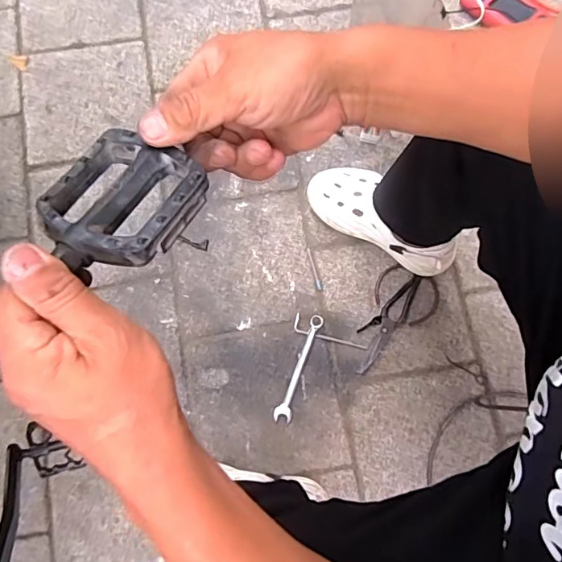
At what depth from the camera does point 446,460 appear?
838mm

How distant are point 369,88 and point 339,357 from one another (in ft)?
2.004

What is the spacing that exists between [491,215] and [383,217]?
0.336 metres

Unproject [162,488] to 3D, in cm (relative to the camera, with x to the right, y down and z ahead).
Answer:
(-6.2, 10.8, 26.5)

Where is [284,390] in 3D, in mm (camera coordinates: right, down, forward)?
(6, 188, 866)

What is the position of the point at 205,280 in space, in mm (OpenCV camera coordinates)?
(-136, -1, 913)

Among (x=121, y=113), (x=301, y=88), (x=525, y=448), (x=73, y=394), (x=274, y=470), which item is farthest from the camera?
(x=121, y=113)

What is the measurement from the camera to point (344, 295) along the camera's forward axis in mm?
904

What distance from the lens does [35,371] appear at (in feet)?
0.834

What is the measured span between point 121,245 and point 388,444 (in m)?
0.692

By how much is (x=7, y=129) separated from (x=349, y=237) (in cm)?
68.5

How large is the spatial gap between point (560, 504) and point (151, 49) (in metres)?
1.012

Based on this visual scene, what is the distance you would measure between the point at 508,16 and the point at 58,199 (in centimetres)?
101.3

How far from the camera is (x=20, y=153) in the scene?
0.951 metres

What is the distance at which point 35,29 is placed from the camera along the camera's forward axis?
1010mm

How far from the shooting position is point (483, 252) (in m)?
0.516

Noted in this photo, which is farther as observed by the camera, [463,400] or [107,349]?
[463,400]

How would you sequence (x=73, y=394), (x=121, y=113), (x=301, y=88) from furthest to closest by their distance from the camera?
(x=121, y=113) > (x=301, y=88) > (x=73, y=394)

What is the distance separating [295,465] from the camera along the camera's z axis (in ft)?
2.749

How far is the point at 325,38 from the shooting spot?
0.308 m

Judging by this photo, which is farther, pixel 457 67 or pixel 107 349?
pixel 457 67

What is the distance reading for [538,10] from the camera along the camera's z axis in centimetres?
98.6

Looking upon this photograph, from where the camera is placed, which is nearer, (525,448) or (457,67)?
(457,67)
